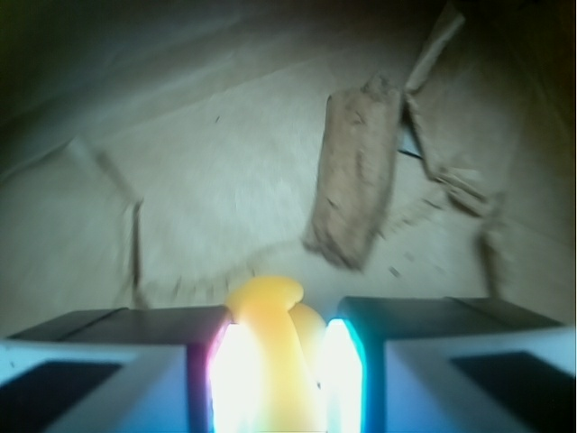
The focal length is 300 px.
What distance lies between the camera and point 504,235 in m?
0.096

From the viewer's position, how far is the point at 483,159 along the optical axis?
0.100 m

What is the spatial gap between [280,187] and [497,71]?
9.4cm

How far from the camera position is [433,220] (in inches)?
3.89

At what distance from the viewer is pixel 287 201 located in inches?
4.14

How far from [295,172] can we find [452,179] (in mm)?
54

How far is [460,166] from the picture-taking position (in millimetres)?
99

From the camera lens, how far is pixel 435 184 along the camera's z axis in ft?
0.326

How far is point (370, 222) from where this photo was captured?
0.098 meters

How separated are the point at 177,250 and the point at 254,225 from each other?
2.9cm

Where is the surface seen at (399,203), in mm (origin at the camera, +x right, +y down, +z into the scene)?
(43, -6, 100)

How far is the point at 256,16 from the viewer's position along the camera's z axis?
109mm

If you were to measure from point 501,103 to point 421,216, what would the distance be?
0.054m

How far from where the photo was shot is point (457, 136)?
4.03 inches

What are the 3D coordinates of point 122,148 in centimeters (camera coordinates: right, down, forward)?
(-5.8, -2.8, 11.2)

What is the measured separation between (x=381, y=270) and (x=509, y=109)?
0.077 m

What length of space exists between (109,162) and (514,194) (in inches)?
5.81

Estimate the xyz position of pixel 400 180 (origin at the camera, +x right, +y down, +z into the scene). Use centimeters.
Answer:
(4.3, -1.4, 10.1)
